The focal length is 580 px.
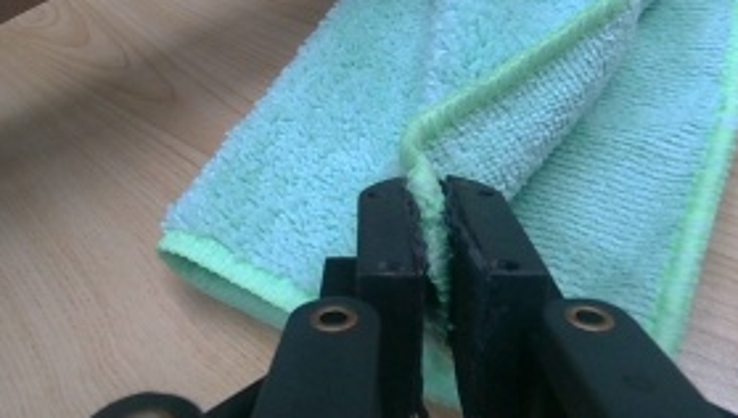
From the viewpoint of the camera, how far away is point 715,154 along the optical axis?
0.435 feet

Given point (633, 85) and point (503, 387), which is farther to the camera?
point (633, 85)

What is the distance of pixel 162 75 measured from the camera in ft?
0.734

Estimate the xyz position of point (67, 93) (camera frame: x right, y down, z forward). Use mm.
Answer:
(-124, -47, 236)

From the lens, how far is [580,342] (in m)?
0.063

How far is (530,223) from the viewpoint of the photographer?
0.411 feet

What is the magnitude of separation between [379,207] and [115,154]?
14.0cm

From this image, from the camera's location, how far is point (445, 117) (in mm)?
120

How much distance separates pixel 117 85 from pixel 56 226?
0.225 feet

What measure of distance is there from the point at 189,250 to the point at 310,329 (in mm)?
90

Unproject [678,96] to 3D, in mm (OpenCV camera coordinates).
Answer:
(80, -29, 145)

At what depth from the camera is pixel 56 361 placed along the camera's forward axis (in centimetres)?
15.4

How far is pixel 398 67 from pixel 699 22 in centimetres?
8.6

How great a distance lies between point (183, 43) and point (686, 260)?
0.199 metres

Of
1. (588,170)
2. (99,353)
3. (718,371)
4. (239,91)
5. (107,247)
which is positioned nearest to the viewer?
(718,371)

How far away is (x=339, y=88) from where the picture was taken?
173 mm

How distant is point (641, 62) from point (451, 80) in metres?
0.057

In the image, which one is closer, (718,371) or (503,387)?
(503,387)

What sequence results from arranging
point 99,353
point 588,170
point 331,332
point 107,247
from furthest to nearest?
point 107,247, point 99,353, point 588,170, point 331,332

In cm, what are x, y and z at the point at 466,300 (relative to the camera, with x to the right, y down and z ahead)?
(1.4, 1.3, 8.0)

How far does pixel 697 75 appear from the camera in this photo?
14.8 cm

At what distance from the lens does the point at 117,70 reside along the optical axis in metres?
0.236
